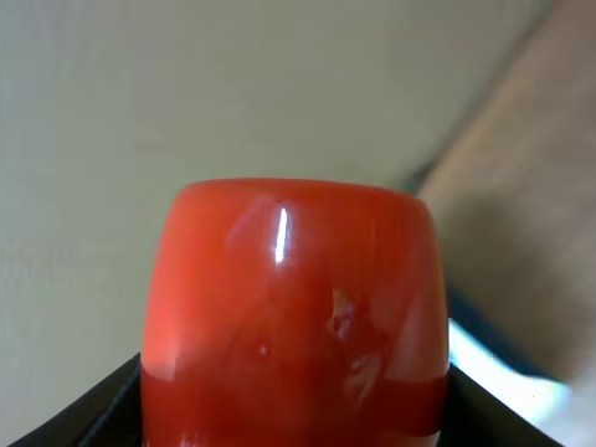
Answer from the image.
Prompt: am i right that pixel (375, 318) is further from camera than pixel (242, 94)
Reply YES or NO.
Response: NO

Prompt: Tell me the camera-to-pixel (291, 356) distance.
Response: 0.068 m

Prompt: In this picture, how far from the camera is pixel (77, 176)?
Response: 0.202 m

